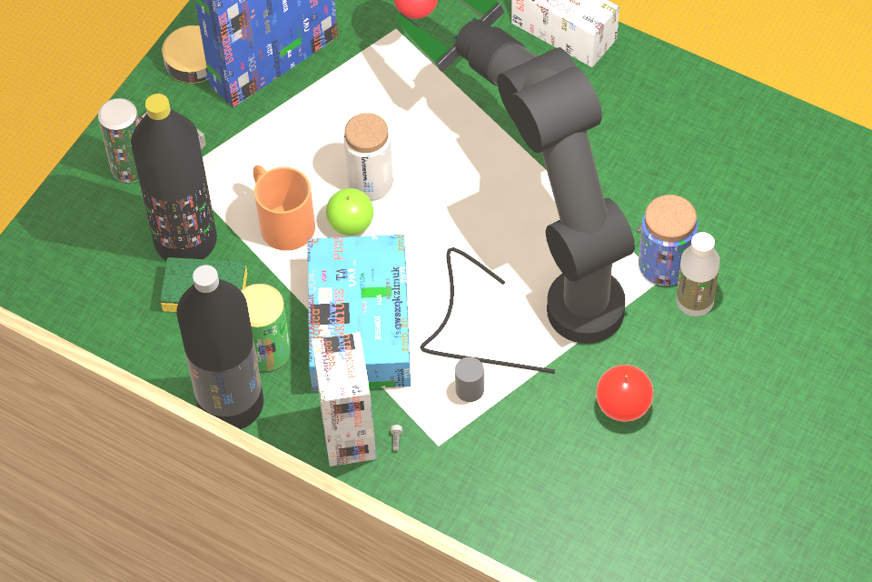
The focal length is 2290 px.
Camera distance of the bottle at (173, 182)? 9.8 ft
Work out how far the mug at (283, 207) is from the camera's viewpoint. 10.5 ft
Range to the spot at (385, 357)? 9.8 ft
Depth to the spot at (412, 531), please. 8.6 ft
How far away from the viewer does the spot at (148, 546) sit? 10.3 ft
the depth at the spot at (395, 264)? 10.1 ft
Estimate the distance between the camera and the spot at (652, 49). 10.9 ft
